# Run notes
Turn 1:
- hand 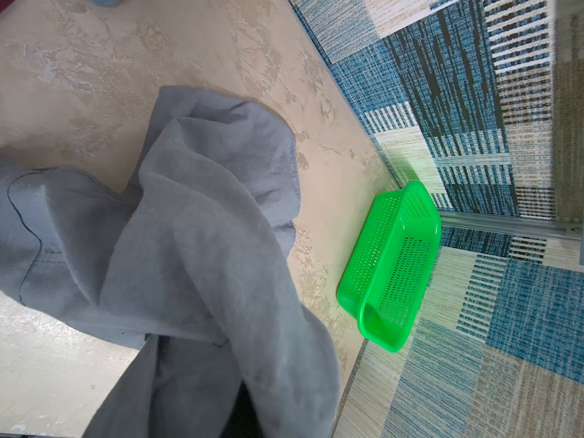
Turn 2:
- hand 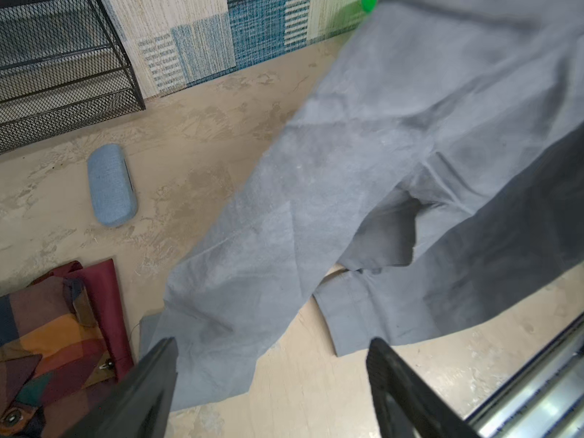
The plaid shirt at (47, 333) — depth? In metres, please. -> 0.257
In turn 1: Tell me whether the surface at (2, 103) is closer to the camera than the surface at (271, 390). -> No.
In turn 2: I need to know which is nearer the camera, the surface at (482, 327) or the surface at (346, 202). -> surface at (346, 202)
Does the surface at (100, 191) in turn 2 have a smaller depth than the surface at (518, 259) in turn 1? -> Yes.
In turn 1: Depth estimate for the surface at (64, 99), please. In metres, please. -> 0.257
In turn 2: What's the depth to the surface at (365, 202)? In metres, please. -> 0.162
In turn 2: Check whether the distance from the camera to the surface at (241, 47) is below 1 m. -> Yes.
